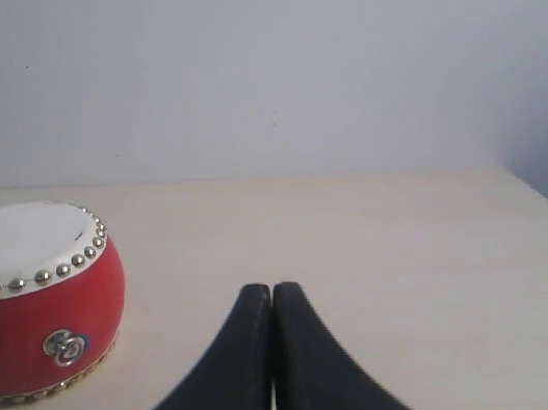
range to the spot at (200,166): 680 millimetres
the spot at (345,206) distance from viewpoint: 628 millimetres
camera-to-spot at (183,228) distance: 579 millimetres
the spot at (115,128) distance from viewpoint: 641 millimetres
measured distance the spot at (115,128) to the spot at (86,73): 75 millimetres
